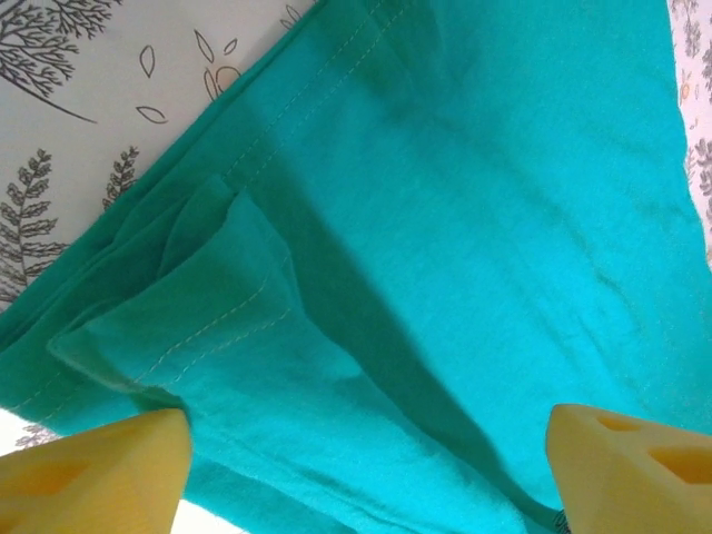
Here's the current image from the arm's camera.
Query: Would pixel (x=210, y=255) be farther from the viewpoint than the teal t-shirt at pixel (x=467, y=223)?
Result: no
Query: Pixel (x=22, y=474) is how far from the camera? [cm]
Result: Close to 6.9 cm.
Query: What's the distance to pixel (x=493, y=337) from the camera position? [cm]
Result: I'd say 19.3 cm.
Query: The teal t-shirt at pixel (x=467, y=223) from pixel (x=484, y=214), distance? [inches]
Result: Roughly 0.4 in in a straight line.
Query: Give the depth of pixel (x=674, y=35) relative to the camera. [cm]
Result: It's about 22.6 cm away.
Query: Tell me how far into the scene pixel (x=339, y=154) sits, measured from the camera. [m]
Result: About 0.135 m from the camera.
